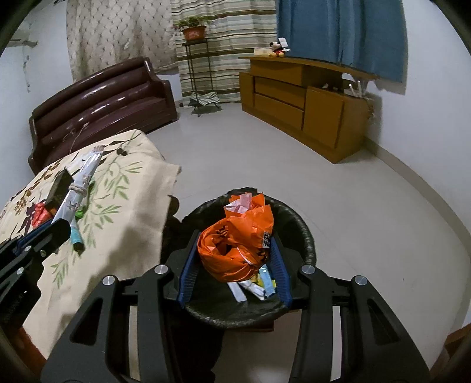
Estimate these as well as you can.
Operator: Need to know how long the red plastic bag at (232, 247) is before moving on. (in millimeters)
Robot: 53
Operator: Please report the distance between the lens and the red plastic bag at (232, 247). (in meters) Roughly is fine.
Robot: 0.10
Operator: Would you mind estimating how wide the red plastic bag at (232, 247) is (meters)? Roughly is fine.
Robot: 0.03
